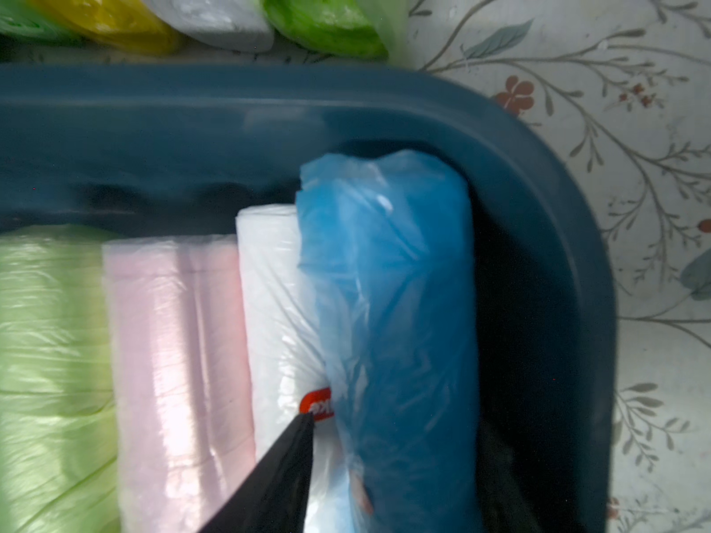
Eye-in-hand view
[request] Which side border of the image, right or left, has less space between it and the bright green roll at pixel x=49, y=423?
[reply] left
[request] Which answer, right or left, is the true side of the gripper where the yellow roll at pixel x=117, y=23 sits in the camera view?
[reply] left
